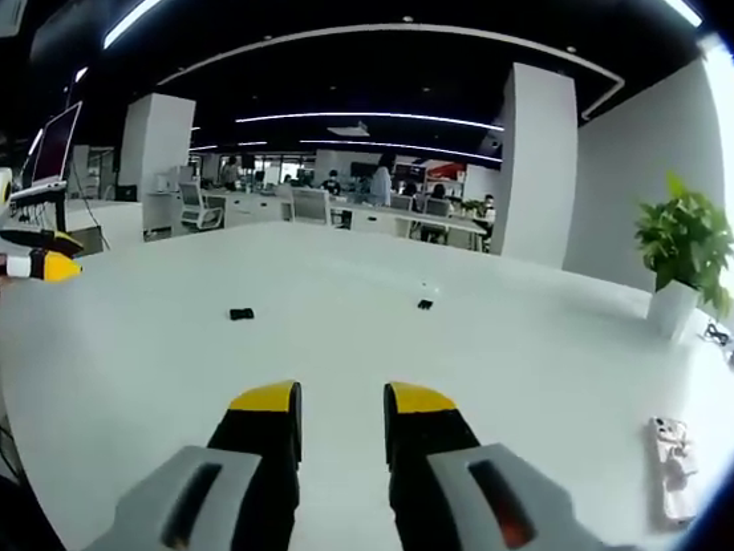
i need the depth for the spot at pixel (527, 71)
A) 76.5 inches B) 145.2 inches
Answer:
A) 76.5 inches
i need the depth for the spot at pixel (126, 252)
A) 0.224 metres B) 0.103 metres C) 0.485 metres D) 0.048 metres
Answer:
C) 0.485 metres
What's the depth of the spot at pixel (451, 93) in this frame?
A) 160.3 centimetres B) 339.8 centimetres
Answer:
B) 339.8 centimetres
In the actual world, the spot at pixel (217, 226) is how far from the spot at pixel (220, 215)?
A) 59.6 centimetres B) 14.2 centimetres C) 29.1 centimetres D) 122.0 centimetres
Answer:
B) 14.2 centimetres
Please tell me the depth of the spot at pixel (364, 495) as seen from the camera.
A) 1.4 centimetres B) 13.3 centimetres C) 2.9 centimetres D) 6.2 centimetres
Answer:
B) 13.3 centimetres
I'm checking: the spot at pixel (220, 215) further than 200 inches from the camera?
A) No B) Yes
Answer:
A) No
